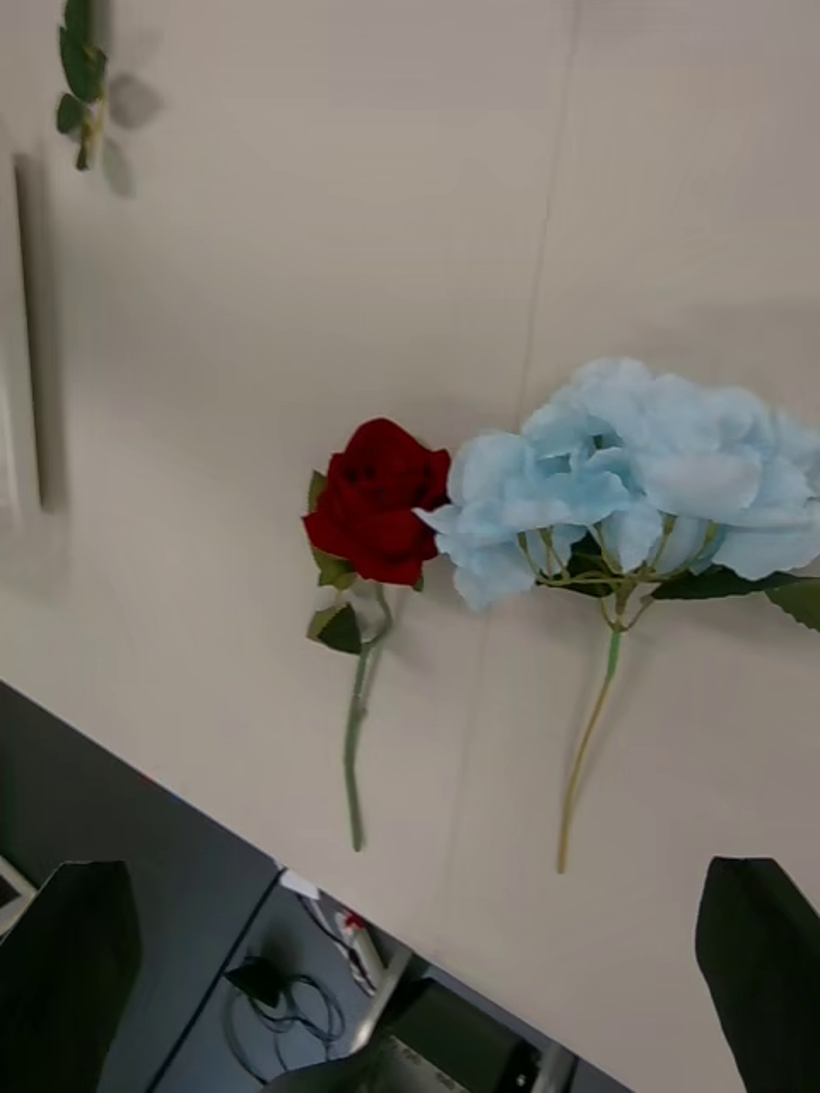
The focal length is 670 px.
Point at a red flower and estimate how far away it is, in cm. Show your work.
Position in the image: (368, 502)
Edges: (353, 566), (416, 441)
Span in pixels = √((416 − 353)² + (566 − 441)²) = 140 px
Actual span ≈ 7.4 cm
Depth = focal length × actual span / span in pixels = 670 × 7.4 / 140 = 35.4 cm
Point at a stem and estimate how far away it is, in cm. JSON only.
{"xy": [571, 794], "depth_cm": 38.4}
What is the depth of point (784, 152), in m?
0.266
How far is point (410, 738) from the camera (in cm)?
44.3
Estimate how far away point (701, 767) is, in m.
0.339
